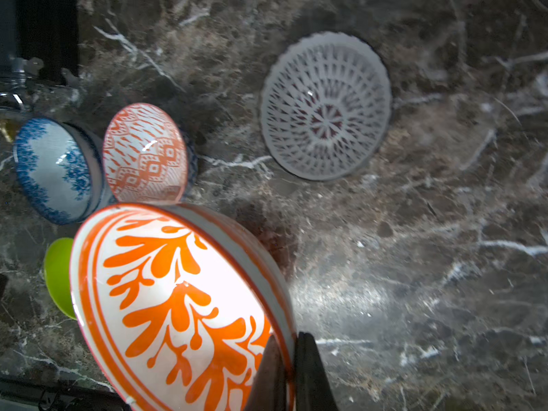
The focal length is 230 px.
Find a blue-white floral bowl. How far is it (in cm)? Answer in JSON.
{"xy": [53, 166], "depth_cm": 31.1}
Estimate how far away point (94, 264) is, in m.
0.112
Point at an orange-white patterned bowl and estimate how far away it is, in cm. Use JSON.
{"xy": [147, 167], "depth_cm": 29.2}
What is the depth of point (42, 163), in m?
0.302
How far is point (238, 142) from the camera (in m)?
0.286
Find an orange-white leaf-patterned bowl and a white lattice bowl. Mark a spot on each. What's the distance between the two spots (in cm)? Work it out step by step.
Orange-white leaf-patterned bowl: at (182, 301), depth ≈ 14.4 cm
White lattice bowl: at (326, 94), depth ≈ 23.8 cm
Gap across the image ≈ 19.4 cm
Depth gap = 23.8 - 14.4 = 9.4 cm
Straight-line distance = √(gap across the image² + depth gap²) = √(19.4² + 9.4²) = 21.6 cm
